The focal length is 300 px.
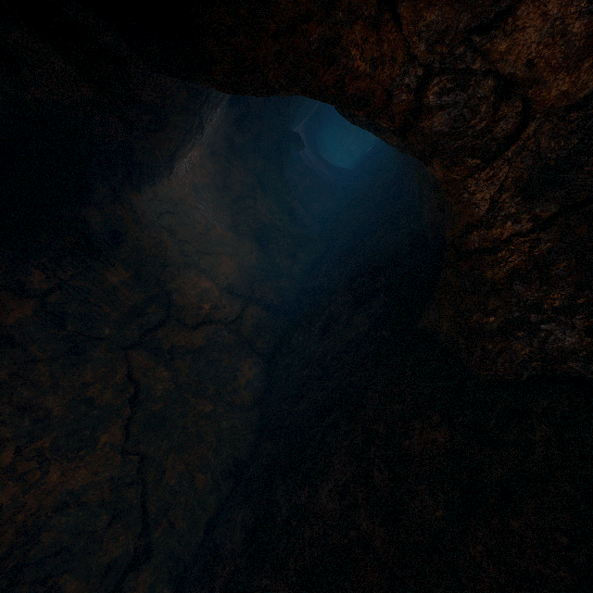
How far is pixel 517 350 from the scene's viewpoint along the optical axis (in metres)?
2.27

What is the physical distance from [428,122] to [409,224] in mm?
4490

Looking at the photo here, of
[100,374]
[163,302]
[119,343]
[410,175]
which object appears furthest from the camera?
[410,175]

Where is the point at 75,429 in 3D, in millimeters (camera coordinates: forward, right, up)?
(4285, -3194, -1922)

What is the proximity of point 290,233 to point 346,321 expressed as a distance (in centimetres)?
614

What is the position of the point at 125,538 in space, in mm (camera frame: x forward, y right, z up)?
(3900, -2249, -3187)

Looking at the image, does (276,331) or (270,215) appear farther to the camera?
(270,215)

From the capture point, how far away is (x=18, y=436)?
12.5ft

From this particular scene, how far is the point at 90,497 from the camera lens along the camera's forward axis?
13.3 ft

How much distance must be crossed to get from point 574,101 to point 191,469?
5.70m

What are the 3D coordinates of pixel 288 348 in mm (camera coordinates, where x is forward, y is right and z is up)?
(6117, -162, -1080)

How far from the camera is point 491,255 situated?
231 cm

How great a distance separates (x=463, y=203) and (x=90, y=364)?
5.42 meters

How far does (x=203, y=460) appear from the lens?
4465 mm

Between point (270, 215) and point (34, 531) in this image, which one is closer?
point (34, 531)

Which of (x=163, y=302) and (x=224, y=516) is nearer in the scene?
(x=224, y=516)

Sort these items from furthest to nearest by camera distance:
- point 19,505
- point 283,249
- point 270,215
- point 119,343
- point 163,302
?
point 270,215 → point 283,249 → point 163,302 → point 119,343 → point 19,505

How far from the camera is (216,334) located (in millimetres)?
6547

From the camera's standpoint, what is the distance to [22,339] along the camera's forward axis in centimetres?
414

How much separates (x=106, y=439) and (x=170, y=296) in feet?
9.18

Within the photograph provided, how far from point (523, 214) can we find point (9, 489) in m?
5.98

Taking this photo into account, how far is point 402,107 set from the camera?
6.62ft

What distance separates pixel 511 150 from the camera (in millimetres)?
2082
